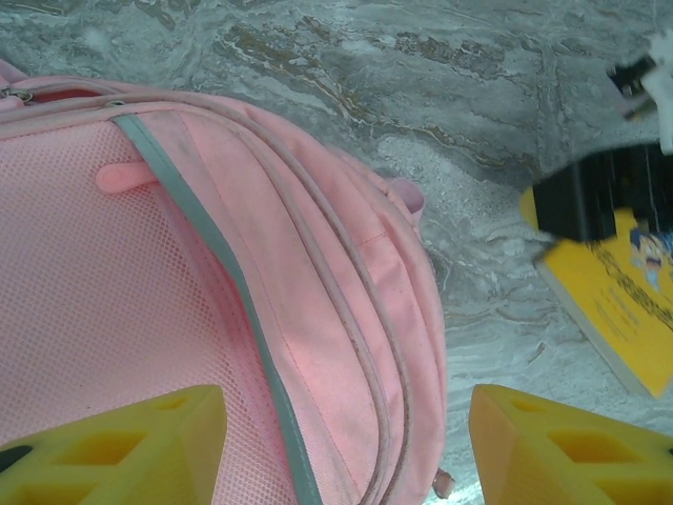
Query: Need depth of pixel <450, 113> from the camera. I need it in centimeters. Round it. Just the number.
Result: 39
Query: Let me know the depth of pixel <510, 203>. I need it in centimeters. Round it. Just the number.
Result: 38
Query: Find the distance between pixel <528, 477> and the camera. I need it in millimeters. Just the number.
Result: 66
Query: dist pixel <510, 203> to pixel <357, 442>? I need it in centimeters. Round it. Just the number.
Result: 27
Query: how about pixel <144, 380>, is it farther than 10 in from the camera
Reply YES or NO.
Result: NO
